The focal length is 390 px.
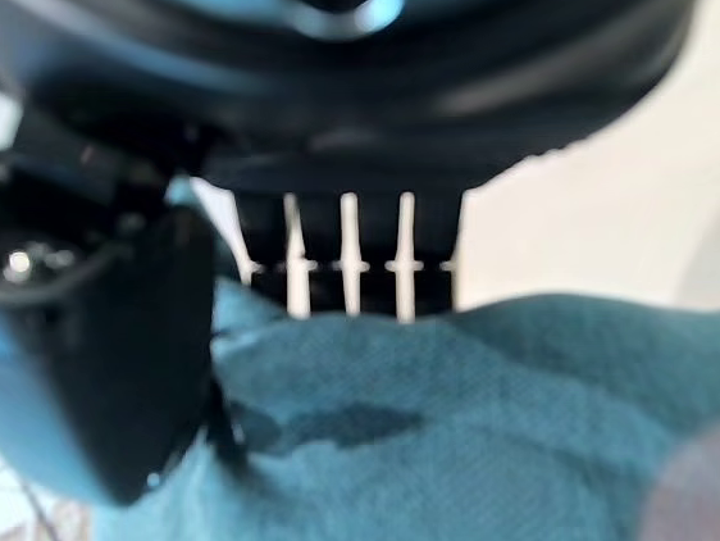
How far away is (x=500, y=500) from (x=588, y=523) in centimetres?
1.5

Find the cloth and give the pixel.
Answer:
(477, 440)

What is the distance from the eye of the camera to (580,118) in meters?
0.059

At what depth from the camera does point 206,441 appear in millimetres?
82

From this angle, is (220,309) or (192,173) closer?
(192,173)

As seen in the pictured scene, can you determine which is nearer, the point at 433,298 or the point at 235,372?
the point at 235,372

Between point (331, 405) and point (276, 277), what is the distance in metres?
0.052

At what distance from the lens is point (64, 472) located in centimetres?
6.3

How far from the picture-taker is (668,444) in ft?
0.222

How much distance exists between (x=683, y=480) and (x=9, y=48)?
11.9cm

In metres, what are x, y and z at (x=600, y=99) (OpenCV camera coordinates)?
(0.036, -0.025, 0.057)

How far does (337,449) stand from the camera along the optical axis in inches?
2.99

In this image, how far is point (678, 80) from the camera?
1.232ft

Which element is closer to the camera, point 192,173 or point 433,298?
point 192,173

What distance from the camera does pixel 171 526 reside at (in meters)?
0.087

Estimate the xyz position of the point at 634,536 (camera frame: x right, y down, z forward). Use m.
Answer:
(0.046, 0.045, 0.063)

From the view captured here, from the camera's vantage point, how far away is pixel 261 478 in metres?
0.076
